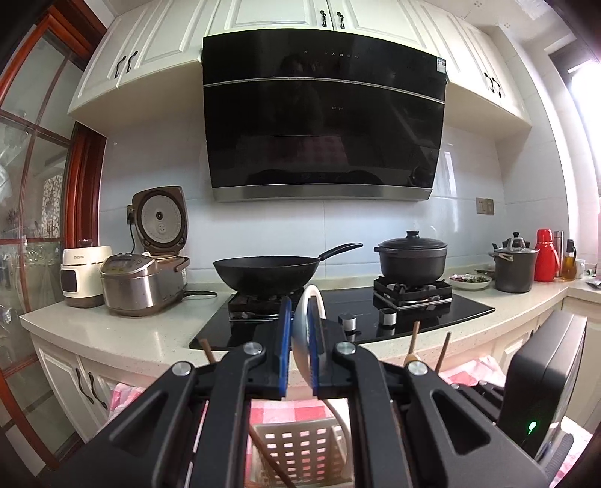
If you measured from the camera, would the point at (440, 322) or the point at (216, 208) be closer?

the point at (440, 322)

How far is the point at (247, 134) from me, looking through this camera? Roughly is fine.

~0.71 meters

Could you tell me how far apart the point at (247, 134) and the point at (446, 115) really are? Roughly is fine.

~0.99 meters

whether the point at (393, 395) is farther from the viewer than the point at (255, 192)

no

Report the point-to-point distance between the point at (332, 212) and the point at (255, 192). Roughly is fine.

~0.33 meters

